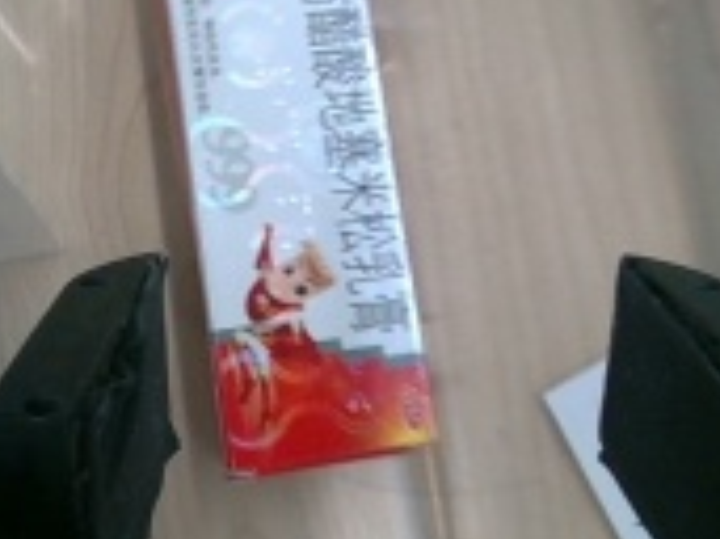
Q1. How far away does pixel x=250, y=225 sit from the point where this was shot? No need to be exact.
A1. About 7 inches

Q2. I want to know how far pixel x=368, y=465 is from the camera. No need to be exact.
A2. About 8 inches

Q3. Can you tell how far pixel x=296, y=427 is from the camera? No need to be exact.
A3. About 7 inches

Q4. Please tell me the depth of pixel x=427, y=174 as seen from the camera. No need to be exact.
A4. About 8 inches

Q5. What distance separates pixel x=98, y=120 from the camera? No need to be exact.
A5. About 8 inches

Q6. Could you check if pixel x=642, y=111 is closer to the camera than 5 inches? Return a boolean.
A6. False

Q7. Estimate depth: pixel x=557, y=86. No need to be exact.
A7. About 9 inches

